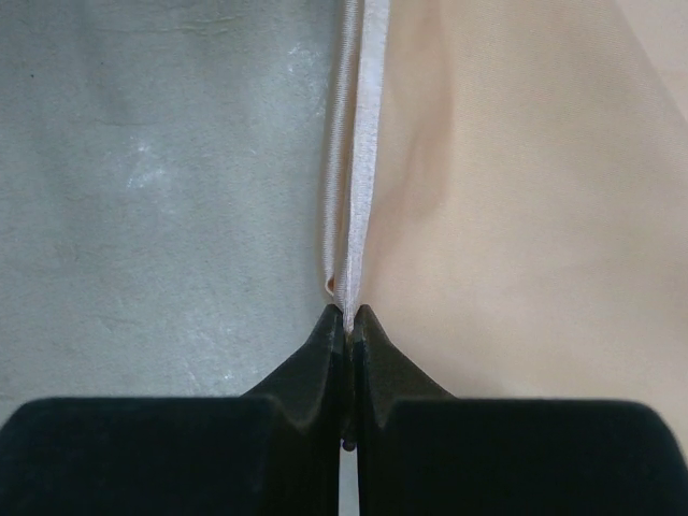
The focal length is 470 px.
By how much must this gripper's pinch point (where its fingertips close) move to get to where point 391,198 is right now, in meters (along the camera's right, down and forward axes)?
(0.015, -0.039, 0.016)

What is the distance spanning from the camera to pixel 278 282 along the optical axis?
17.3cm

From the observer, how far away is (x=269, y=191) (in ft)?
0.560

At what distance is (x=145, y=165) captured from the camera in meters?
0.172

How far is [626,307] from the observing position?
17.0cm

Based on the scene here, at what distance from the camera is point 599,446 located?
0.102 ft

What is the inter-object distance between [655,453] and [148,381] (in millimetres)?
178

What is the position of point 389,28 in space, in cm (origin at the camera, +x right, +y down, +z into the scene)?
(1.6, -7.9, 16.2)

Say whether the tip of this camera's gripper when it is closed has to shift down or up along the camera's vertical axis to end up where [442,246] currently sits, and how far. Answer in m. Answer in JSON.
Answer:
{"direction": "up", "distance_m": 0.022}

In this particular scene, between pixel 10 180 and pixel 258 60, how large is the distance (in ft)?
0.334

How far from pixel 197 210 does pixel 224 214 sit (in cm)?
1.0

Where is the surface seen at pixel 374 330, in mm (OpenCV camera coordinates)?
(8, 18, 117)

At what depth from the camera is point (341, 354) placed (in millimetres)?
102

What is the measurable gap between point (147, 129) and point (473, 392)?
0.155 m

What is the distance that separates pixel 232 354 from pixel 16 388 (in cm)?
8.5

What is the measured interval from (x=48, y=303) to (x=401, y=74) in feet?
0.508

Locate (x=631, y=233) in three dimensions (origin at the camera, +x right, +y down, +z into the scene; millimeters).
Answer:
(105, -9, 167)

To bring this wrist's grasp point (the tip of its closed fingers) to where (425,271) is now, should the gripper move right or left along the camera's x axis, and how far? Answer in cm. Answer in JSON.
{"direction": "right", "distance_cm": 2.8}

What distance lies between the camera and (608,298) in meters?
0.170

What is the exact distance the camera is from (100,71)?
0.170 m

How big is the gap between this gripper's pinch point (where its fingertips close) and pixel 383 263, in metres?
0.026

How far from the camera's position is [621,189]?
0.543 feet
